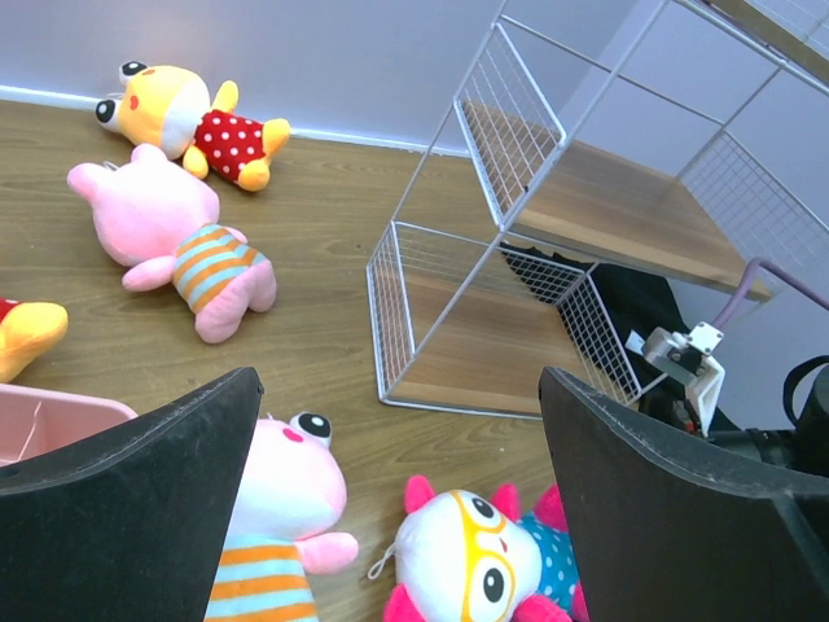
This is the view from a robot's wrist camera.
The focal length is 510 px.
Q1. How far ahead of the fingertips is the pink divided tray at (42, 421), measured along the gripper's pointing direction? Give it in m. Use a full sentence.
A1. Only counting the approach direction, the pink divided tray is forward of the fingertip plane by 0.073 meters.

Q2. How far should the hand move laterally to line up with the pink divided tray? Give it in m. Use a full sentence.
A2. The sideways correction needed to align the end effector with the pink divided tray is 0.233 meters to the left.

